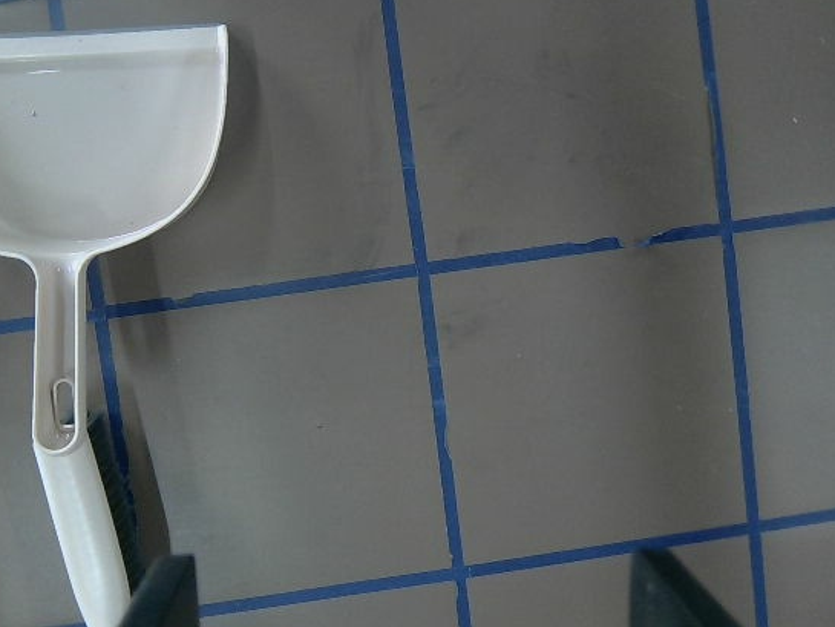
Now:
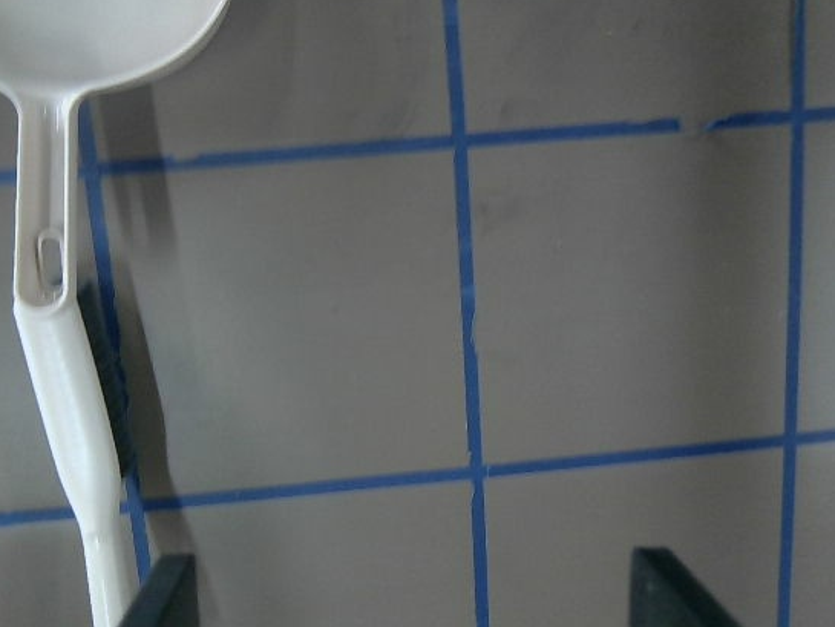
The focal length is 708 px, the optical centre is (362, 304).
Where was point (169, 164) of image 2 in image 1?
[168, 305]
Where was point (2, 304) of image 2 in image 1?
[22, 440]
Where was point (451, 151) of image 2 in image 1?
[415, 277]
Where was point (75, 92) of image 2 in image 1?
[85, 255]
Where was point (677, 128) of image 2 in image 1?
[617, 245]
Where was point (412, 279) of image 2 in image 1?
[389, 394]
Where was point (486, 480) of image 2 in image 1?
[469, 581]
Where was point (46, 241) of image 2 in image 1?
[60, 385]
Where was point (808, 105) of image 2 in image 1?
[734, 217]
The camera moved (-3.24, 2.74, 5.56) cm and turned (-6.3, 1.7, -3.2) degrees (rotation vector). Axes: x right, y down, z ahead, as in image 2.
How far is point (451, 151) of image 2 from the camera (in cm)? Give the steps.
Match in image 1: (415, 277)
Lens distortion: small
Corrected for the turn = (415, 277) rotated by (6.3, -1.7, 3.2) degrees = (398, 201)
Disparity in x = 398 - 451 = -53 px
Pixels from centre = 398 - 362 = 36 px
Depth = (focal length * move right - pixels from centre * move ahead) / disparity = (708 * (-3.24) - 36 * 5.56) / (-53) = (-2293.92 - 200.16) / (-53) = -2494.08 / (-53) = 47.1 cm
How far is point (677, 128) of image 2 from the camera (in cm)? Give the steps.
Match in image 1: (617, 245)
Lens distortion: small
Corrected for the turn = (617, 245) rotated by (6.3, -1.7, 3.2) degrees = (602, 181)
Disparity in x = 602 - 677 = -75 px
Pixels from centre = 602 - 362 = 240 px
Depth = (focal length * move right - pixels from centre * move ahead) / disparity = (708 * (-3.24) - 240 * 5.56) / (-75) = (-2293.92 - 1334.4) / (-75) = -3628.32 / (-75) = 48.4 cm
